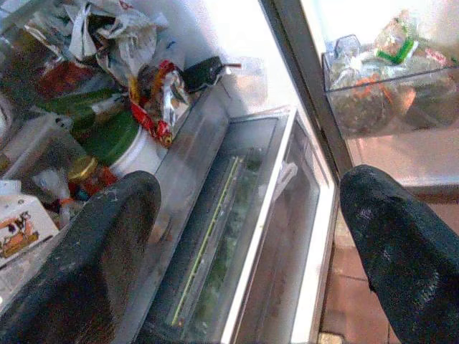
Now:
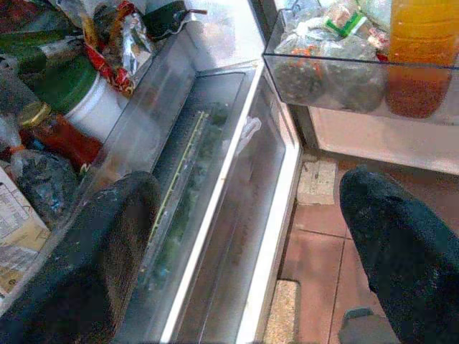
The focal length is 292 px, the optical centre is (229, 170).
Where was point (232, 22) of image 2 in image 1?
[265, 72]
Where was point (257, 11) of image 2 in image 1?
[289, 61]
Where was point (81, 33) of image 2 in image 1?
[126, 91]
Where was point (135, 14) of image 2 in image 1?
[175, 71]
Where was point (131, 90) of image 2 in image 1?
[170, 141]
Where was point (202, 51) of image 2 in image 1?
[235, 100]
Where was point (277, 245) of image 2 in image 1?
[318, 294]
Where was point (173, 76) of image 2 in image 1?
[209, 124]
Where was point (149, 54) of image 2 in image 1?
[187, 106]
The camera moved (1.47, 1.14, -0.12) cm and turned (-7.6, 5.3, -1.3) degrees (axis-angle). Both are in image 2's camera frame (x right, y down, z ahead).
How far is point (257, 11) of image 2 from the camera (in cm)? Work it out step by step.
Same point in image 1: (289, 61)
Lens distortion: small
Without the rotation = (289, 61) rotated by (7.6, -5.3, 1.3) degrees = (267, 18)
Parallax in x = 267 − 257 = 10 px
Pixels from centre = 267 − 229 = 38 px
Depth = (focal length × move right − pixels from centre × move ahead) ÷ parallax = (292 × 1.47 − 38 × (-0.12)) ÷ 10 = (429.24 − (-4.56)) ÷ 10 = 433.8 ÷ 10 = 43.4 cm
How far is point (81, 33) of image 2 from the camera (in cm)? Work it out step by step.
Same point in image 1: (126, 91)
Lens distortion: small
Without the rotation = (126, 91) rotated by (7.6, -5.3, 1.3) degrees = (91, 41)
Parallax in x = 91 − 81 = 10 px
Pixels from centre = 91 − 229 = -138 px
Depth = (focal length × move right − pixels from centre × move ahead) ÷ parallax = (292 × 1.47 − (-138) × (-0.12)) ÷ 10 = (429.24 − 16.56) ÷ 10 = 412.68 ÷ 10 = 41.3 cm
